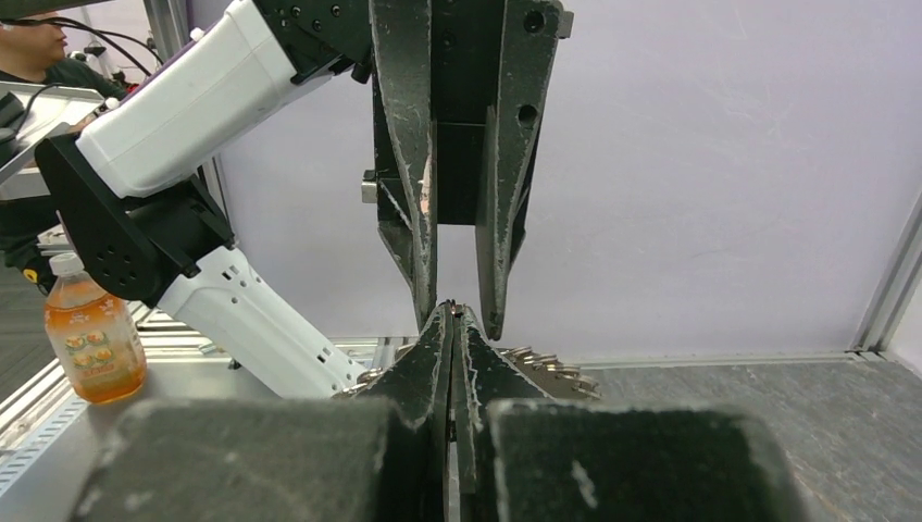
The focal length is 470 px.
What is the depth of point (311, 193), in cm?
65.6
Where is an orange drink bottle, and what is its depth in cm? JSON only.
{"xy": [92, 338], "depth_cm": 58.9}
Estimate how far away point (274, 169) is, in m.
0.64
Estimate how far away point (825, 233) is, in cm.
69.1
